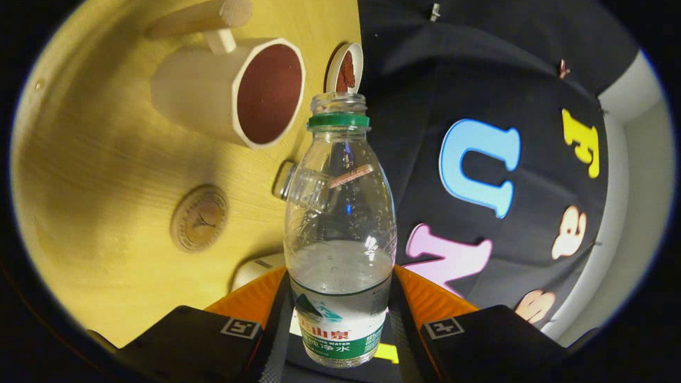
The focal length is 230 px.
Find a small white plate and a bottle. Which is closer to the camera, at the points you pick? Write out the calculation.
Small white plate: pixel (352, 47), depth ≈ 46.4 cm
Bottle: pixel (340, 241), depth ≈ 9.5 cm
Compare the depths: 9.5 < 46.4
Closer to the camera: bottle
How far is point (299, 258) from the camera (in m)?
0.098
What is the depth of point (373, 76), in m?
0.744
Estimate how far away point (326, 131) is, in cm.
10.2
